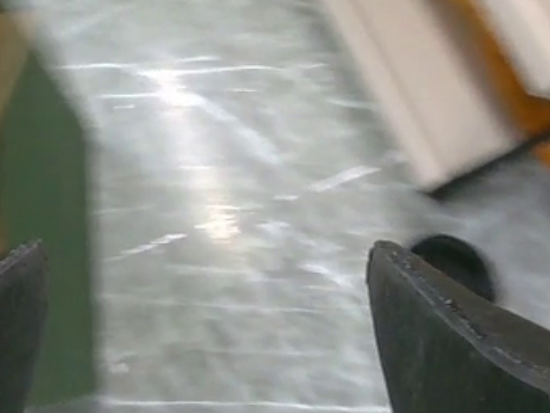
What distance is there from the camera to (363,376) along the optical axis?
526mm

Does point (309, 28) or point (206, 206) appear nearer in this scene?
point (206, 206)

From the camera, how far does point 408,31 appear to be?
0.576 metres

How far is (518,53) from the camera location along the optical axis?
365 mm

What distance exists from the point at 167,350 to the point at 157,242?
0.087 m

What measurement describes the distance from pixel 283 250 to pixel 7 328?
427mm

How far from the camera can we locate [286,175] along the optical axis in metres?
0.558

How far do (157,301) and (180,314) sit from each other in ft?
0.070

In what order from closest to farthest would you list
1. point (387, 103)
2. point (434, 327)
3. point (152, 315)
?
point (434, 327) → point (152, 315) → point (387, 103)

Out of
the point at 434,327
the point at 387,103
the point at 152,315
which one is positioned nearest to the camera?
the point at 434,327

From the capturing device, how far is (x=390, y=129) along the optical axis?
0.564 metres

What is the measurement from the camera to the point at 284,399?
1.687ft

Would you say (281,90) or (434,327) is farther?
(281,90)

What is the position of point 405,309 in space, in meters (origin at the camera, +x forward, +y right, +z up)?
(0.122, 0.024, -0.019)

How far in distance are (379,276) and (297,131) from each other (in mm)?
433

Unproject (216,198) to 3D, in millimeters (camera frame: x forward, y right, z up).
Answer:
(546, -51, 7)

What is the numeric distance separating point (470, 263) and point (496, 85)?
155 millimetres

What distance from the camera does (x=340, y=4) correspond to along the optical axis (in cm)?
57.7

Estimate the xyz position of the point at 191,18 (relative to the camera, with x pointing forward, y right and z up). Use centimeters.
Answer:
(58.4, -7.7, 17.4)

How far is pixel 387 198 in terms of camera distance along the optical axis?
0.564 metres

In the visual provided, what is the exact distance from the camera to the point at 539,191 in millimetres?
581

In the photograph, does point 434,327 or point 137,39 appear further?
point 137,39

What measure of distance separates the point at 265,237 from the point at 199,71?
16.2 cm
